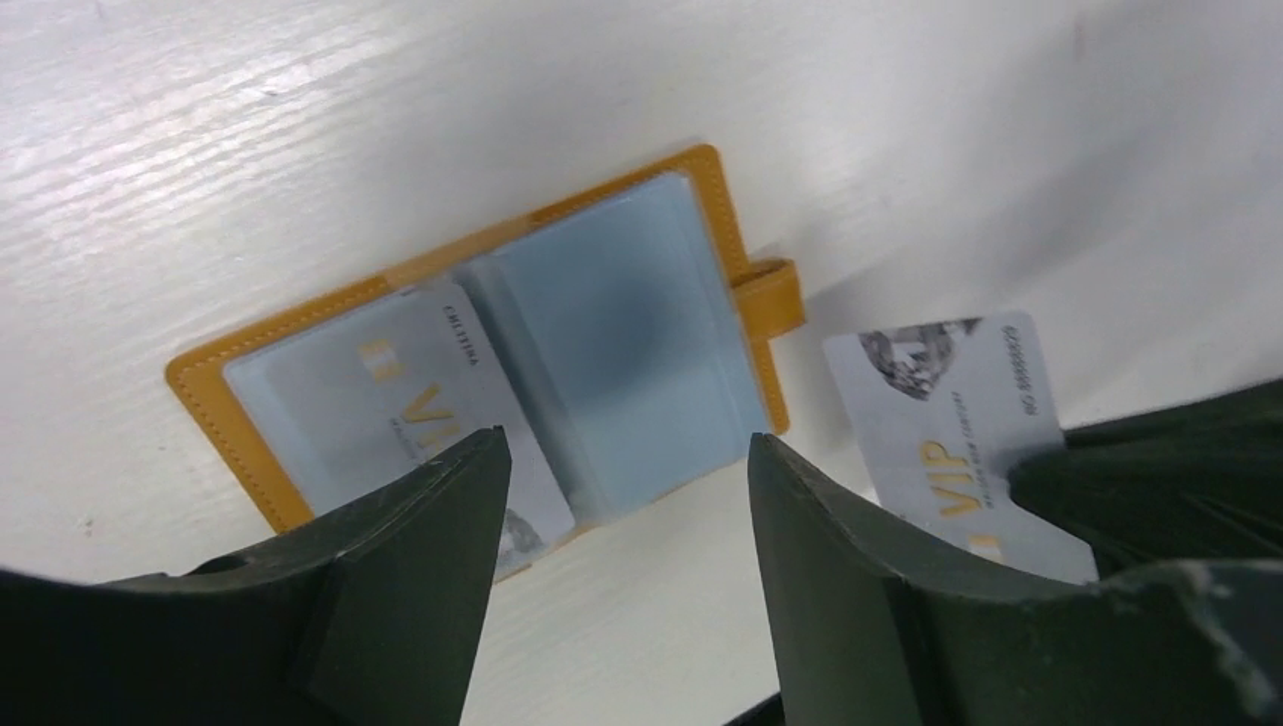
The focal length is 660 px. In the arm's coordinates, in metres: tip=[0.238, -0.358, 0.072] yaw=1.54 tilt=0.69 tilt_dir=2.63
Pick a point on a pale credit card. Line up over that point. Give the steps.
Pale credit card: pixel (941, 381)
Going straight down, the gripper lands at: (579, 384)
Gap right in the picture ~ 0.084 m
Gap up in the picture ~ 0.008 m
Picture right, in the arm's axes = (cos(yaw), sin(yaw)) = (cos(1.54), sin(1.54)) = (0.031, 1.000)
Picture up, in the arm's axes = (-sin(yaw), cos(yaw)) = (-1.000, 0.031)
Move = gap right * picture right + gap up * picture up = 0.084 * (0.031, 1.000) + 0.008 * (-1.000, 0.031) = (-0.005, 0.084) m
Target = tip + move = (0.238, -0.358) + (-0.005, 0.084) = (0.233, -0.274) m
Distance to move = sqrt((-0.005)**2 + 0.084**2) = 0.084 m
Lined up before moving (within 0.02 m)? 0.084 >= 0.02, so no
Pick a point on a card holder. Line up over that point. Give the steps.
Card holder: pixel (621, 313)
Going straight down, the gripper lands at: (579, 384)
Gap right in the picture ~ 0.012 m
Gap up in the picture ~ 0.020 m
Picture right, in the arm's axes = (cos(yaw), sin(yaw)) = (cos(1.54), sin(1.54)) = (0.031, 1.000)
Picture up, in the arm's axes = (-sin(yaw), cos(yaw)) = (-1.000, 0.031)
Move = gap right * picture right + gap up * picture up = 0.012 * (0.031, 1.000) + 0.020 * (-1.000, 0.031) = (-0.020, 0.013) m
Target = tip + move = (0.238, -0.358) + (-0.020, 0.013) = (0.218, -0.345) m
Distance to move = sqrt((-0.020)**2 + 0.013**2) = 0.024 m
Lined up before moving (within 0.02 m)? 0.024 >= 0.02, so no
